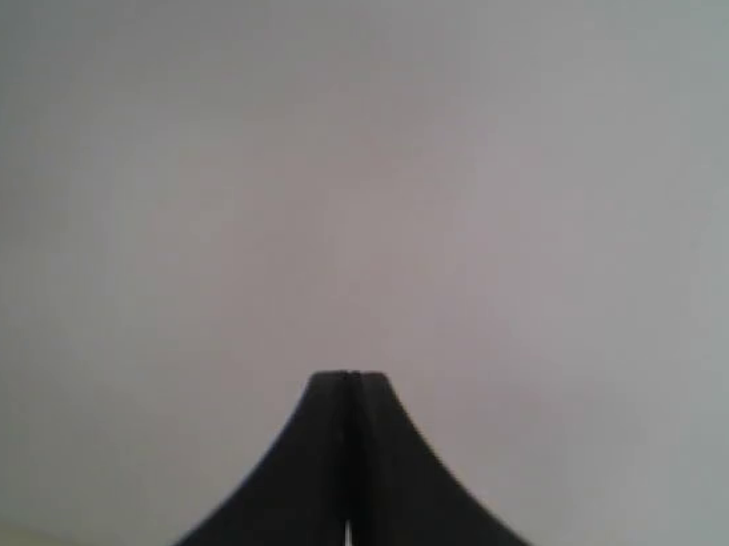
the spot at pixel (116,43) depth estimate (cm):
48.8
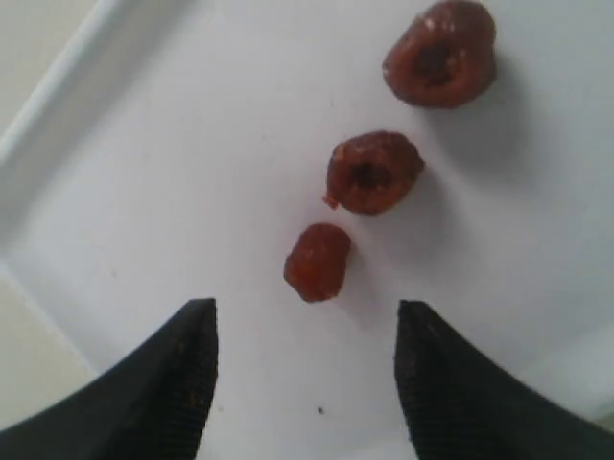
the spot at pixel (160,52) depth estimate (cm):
15.9
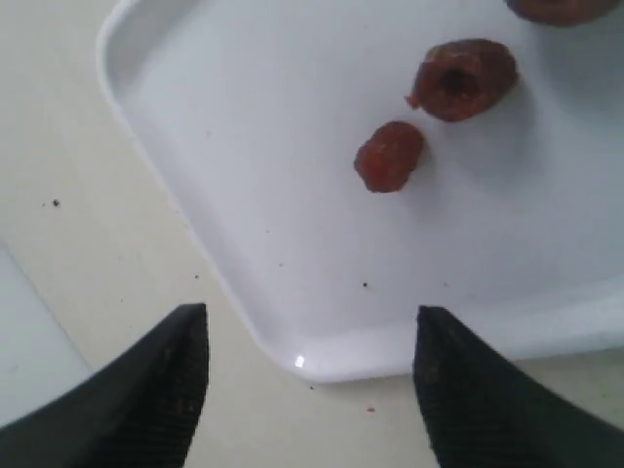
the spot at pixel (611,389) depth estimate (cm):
16.8
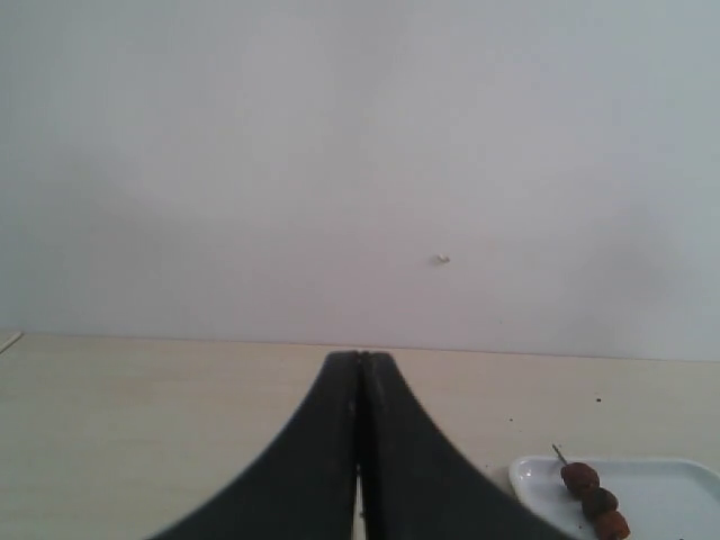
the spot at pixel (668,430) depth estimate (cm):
58.0
